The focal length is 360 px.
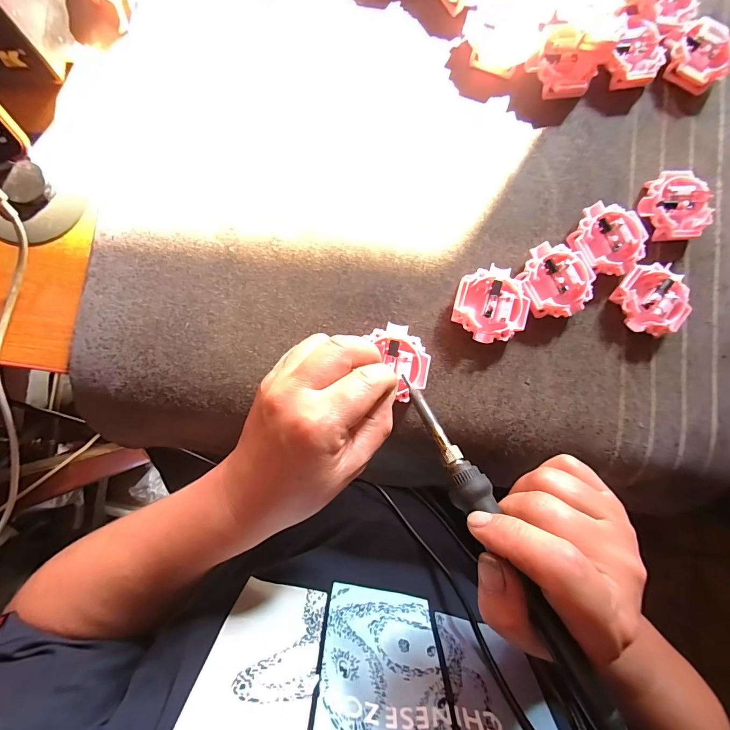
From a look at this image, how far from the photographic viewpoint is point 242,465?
0.699 ft

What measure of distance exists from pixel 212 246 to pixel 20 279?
0.432 ft

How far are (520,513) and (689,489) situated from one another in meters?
0.21

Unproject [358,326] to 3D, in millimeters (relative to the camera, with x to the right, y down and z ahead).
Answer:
(-5, -29, 264)

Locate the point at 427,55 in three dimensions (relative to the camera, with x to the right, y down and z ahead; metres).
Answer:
(0.049, -0.245, 0.285)

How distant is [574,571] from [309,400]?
0.14 meters

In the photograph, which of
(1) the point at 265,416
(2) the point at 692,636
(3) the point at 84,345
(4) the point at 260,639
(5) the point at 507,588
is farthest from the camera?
(2) the point at 692,636

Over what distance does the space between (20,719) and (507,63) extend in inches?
20.16

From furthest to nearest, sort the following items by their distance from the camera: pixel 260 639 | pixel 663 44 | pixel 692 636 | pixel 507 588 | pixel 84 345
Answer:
pixel 692 636
pixel 663 44
pixel 84 345
pixel 260 639
pixel 507 588

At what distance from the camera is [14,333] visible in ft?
0.83

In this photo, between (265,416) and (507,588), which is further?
(265,416)

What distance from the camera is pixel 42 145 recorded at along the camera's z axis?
0.26 m

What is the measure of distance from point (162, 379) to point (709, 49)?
1.618 ft

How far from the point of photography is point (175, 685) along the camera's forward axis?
0.19 m

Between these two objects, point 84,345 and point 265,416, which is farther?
point 84,345

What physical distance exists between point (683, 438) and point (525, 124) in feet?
0.89

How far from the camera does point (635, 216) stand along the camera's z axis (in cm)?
27.4

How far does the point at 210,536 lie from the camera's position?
215 millimetres

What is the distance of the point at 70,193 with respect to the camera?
10.46 inches

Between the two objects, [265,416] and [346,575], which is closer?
[265,416]

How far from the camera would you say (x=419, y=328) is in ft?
0.88

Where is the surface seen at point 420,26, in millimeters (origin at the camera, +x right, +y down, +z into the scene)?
(44, -269, 285)

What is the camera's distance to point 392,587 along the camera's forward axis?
0.30 metres
